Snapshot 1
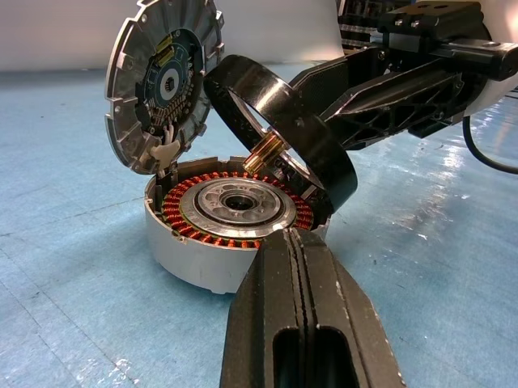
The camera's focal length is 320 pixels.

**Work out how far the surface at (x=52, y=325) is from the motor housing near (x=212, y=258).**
0.068 metres

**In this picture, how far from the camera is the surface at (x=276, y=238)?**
0.088 metres

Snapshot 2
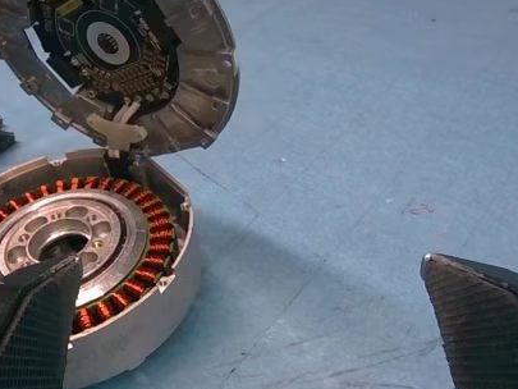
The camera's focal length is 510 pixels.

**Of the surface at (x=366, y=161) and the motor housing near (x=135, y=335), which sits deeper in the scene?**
The surface at (x=366, y=161)

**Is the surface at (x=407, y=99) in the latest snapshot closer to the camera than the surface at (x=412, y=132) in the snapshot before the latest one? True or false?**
False

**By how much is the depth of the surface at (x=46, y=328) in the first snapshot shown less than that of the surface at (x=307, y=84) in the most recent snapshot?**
0.175 metres

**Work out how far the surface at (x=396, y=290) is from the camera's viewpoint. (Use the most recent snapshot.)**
0.186 metres

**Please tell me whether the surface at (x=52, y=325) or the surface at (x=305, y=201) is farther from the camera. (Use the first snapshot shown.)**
The surface at (x=305, y=201)

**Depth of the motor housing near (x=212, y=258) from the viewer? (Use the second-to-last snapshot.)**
0.125 metres

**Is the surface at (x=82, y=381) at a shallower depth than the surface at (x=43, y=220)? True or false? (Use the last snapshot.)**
True

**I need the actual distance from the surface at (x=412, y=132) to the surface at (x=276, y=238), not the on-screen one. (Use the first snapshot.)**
0.106 metres

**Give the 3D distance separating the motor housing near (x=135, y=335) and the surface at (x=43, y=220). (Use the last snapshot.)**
0.066 metres

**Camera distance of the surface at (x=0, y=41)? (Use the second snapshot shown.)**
0.173 metres

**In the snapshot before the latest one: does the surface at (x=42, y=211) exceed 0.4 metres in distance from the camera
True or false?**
False

